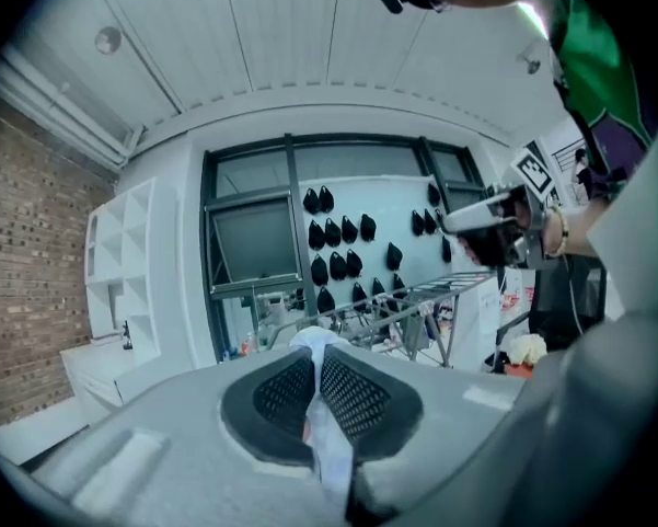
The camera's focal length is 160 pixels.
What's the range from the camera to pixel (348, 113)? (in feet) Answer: 4.3 ft
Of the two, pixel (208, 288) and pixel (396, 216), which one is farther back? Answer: pixel (396, 216)
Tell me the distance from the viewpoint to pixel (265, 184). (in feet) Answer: 5.2 ft
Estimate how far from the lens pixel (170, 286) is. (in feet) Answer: 2.8 ft
